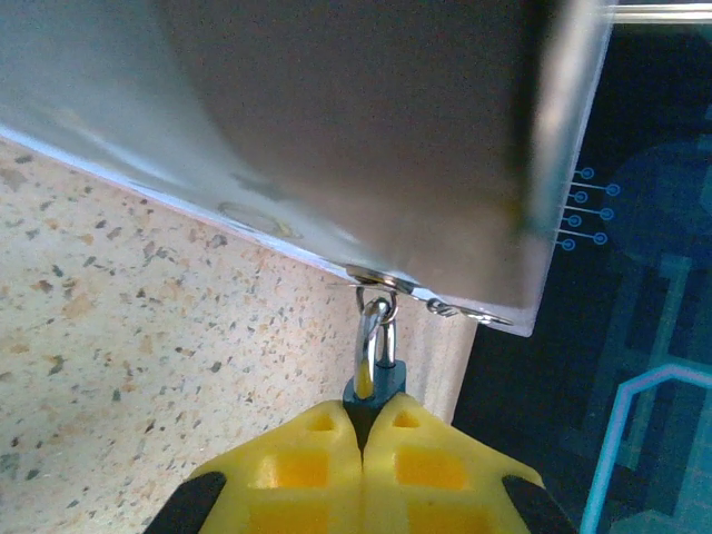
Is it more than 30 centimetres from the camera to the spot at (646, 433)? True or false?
True.
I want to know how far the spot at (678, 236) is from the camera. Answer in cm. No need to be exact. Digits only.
59
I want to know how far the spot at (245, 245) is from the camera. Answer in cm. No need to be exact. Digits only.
12
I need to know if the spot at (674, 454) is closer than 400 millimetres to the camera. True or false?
False.
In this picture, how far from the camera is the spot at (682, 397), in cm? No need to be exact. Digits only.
57
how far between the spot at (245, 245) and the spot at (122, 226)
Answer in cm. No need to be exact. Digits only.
4
